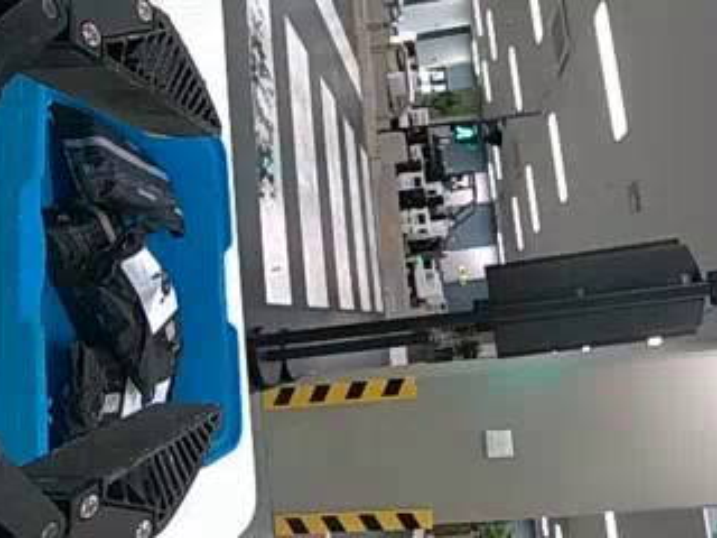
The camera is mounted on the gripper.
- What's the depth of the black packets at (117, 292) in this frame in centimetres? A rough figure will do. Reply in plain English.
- The depth of the black packets at (117, 292) is 39 centimetres.
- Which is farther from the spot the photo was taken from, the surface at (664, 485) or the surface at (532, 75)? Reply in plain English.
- Ranking the surface at (664, 485) and the surface at (532, 75) by depth, the farther comes out as the surface at (532, 75).
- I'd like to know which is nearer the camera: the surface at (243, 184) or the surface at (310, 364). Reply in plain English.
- Between the surface at (243, 184) and the surface at (310, 364), the one closer to the camera is the surface at (243, 184).
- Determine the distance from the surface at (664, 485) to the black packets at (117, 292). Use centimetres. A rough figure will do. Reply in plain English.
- The straight-line distance between the surface at (664, 485) and the black packets at (117, 292) is 253 centimetres.
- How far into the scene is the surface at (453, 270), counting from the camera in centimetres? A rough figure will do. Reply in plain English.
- The surface at (453, 270) lies at roughly 704 centimetres from the camera.
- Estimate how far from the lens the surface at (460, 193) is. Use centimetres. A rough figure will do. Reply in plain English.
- The surface at (460, 193) has a depth from the camera of 707 centimetres.
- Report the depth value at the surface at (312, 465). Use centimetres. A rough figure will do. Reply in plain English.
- The surface at (312, 465) appears at a camera distance of 246 centimetres.
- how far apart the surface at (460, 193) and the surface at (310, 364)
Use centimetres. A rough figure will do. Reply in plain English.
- The distance separating the surface at (460, 193) and the surface at (310, 364) is roughly 450 centimetres.
